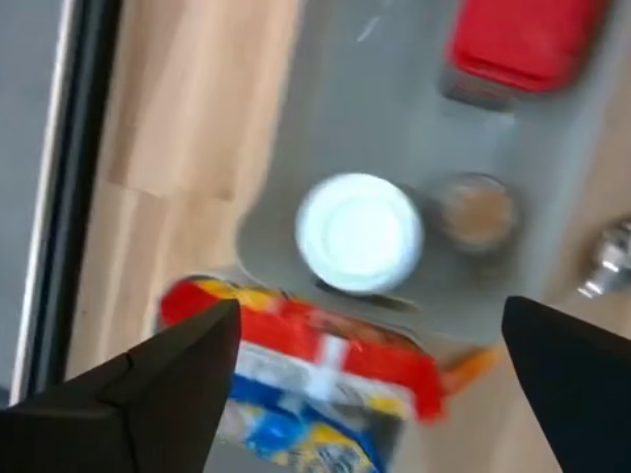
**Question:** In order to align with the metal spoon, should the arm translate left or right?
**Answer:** Right.

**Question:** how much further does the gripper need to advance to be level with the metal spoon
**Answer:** About 13.1 cm.

